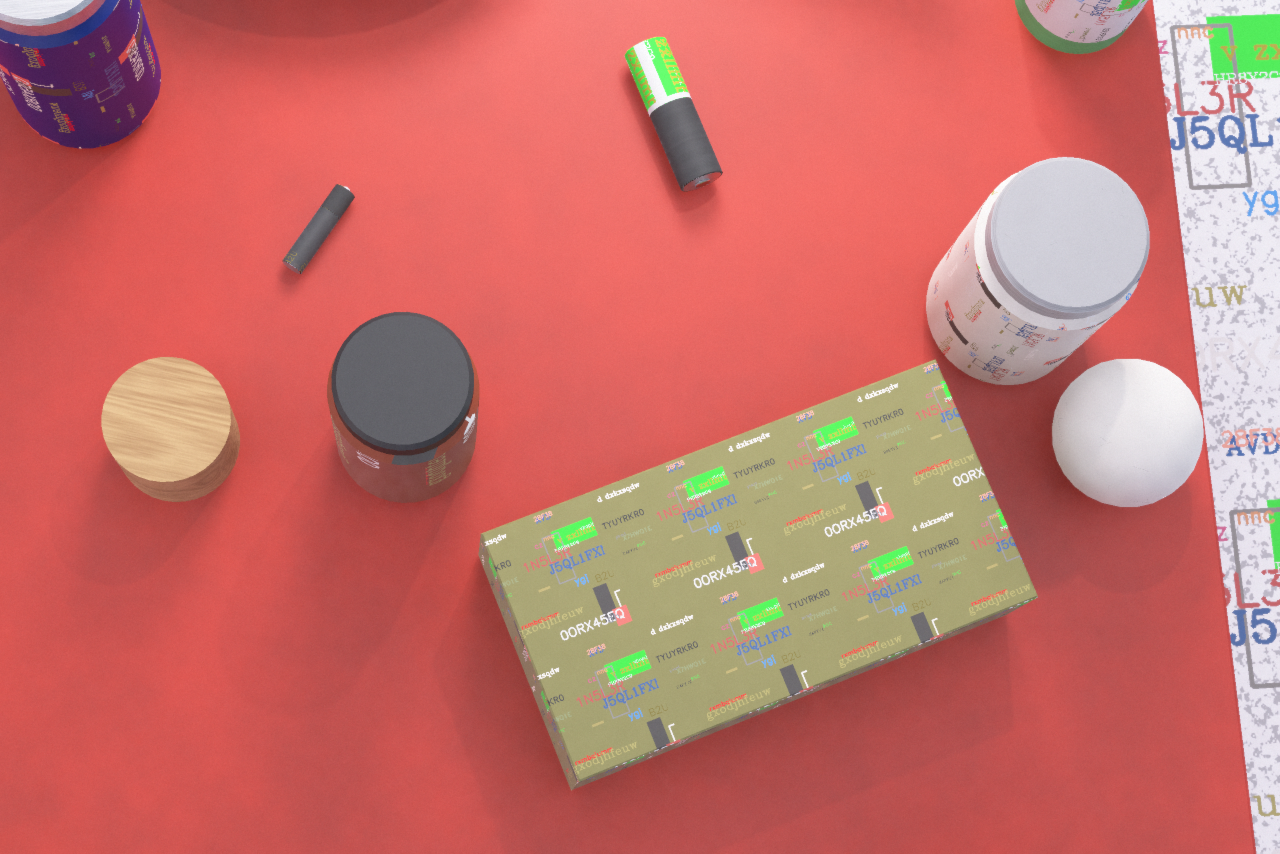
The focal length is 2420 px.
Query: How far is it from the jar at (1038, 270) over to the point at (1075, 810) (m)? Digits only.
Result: 0.253
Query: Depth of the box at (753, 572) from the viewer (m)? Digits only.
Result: 1.031
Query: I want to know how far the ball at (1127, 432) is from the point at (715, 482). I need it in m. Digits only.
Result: 0.182
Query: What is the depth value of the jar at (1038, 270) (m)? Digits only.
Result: 0.997
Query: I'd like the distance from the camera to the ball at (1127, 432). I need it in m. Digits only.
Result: 1.053
